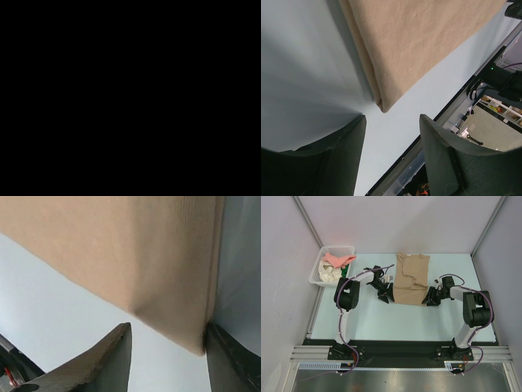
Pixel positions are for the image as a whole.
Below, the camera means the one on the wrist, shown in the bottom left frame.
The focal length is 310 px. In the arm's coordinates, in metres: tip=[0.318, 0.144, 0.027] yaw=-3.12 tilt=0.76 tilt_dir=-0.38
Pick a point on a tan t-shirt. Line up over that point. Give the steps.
Tan t-shirt: at (85, 202)
Going straight down, the gripper lands at: (172, 326)
Error right in the image: about -0.052 m
Error up in the image: about 0.053 m
Image right, in the arm's axes = (cos(yaw), sin(yaw)) = (cos(-3.12), sin(-3.12)) = (-1.000, -0.022)
Image up, in the arm's axes = (-sin(yaw), cos(yaw)) = (0.022, -1.000)
Move = error right * image right + error up * image up = -0.052 * (-1.000, -0.022) + 0.053 * (0.022, -1.000) = (0.053, -0.052) m
Target = tip + move = (0.318, 0.144) + (0.053, -0.052) = (0.371, 0.092) m
Length of the move = sqrt(0.053^2 + (-0.052)^2) = 0.074 m
Lined up before moving (within 0.02 m)? 0.074 >= 0.02, so no
